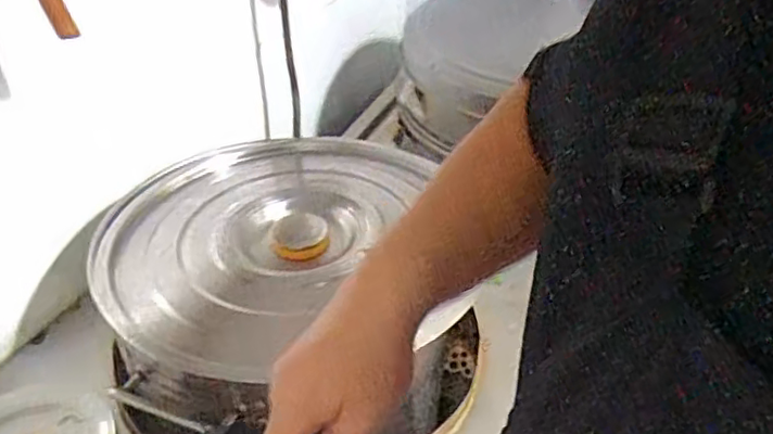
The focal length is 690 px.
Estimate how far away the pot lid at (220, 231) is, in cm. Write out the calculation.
Edge pixels: (92, 298), (434, 165)
Physical span ~ 40.6 cm
Span in pixels = sqrt((434 - 92)**2 + (298 - 165)**2) = 367 px
Depth = focal length * physical span / span in pixels = 690 * 40.6 / 367 = 76.3 cm
